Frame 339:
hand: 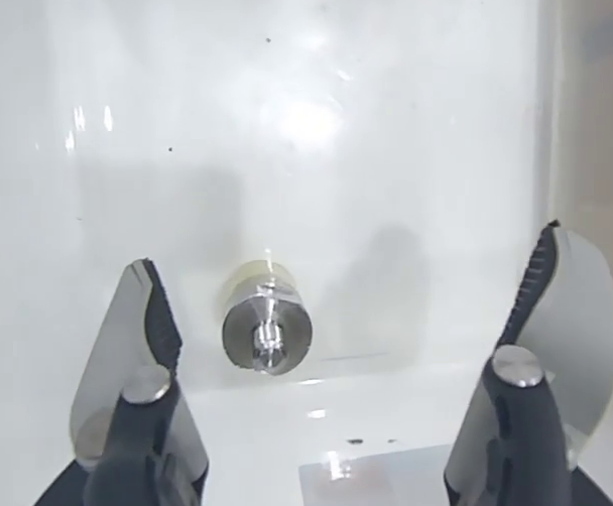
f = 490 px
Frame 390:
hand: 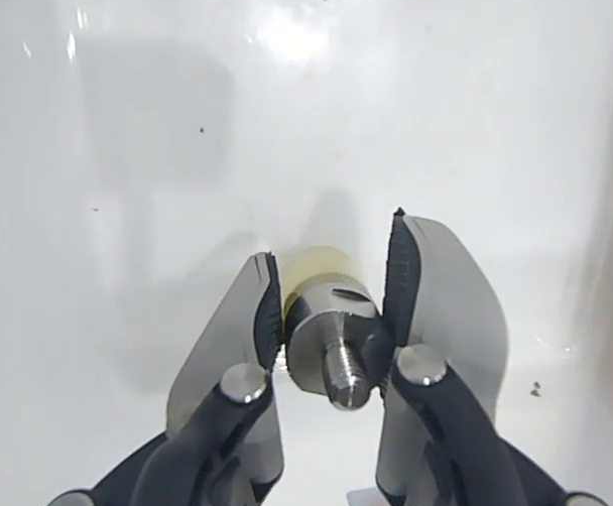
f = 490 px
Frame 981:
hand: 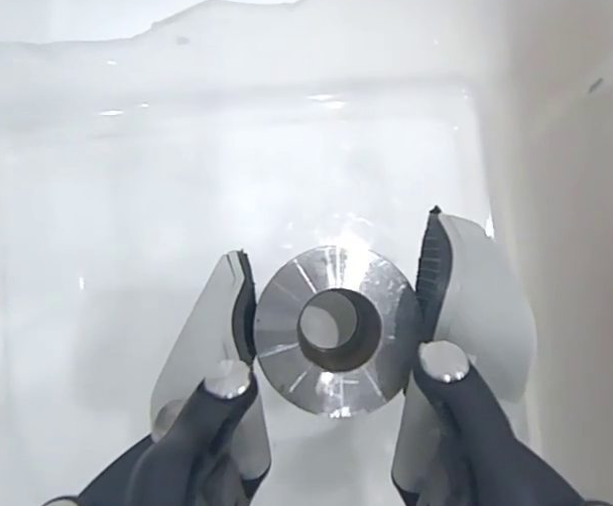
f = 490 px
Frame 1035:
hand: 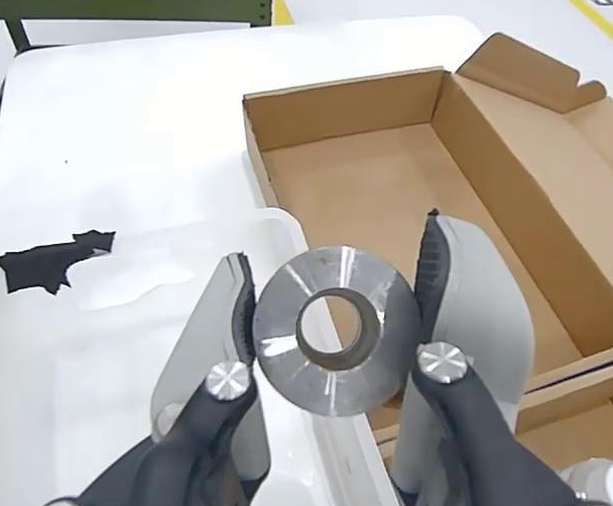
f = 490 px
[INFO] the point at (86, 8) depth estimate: 947 mm.
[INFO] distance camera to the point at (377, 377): 112 mm.
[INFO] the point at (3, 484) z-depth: 274 mm.
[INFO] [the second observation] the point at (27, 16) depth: 123 mm.
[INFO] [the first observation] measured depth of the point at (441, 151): 174 mm.
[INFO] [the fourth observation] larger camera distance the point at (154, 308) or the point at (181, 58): The point at (181, 58).
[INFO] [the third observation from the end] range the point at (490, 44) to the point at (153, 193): 109 mm.
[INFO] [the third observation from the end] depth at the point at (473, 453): 72 mm.
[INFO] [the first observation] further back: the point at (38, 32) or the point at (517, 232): The point at (517, 232).
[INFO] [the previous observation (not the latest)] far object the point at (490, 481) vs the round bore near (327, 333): The round bore near (327, 333).
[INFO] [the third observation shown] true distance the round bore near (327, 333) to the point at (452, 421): 35 mm.
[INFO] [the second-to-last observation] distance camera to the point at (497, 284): 101 mm.
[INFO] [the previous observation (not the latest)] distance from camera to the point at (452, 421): 80 mm.
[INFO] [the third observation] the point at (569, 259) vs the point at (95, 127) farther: The point at (95, 127).
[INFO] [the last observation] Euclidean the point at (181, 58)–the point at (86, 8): 515 mm.
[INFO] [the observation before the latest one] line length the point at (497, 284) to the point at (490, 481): 44 mm.
